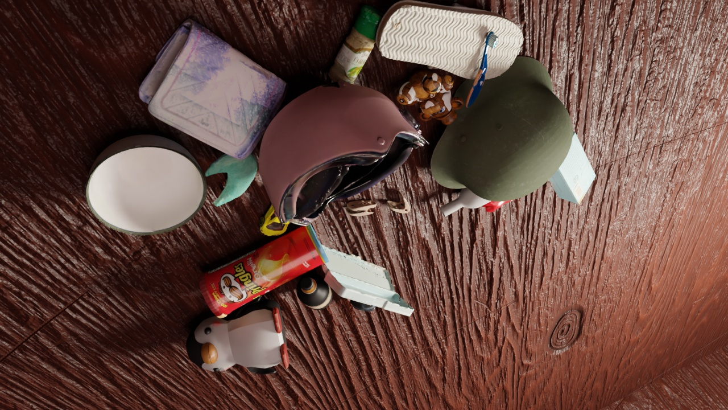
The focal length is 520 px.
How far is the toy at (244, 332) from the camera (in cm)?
101.1
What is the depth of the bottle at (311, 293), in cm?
97.0
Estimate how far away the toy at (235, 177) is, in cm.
78.5
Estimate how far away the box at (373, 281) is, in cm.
101.0
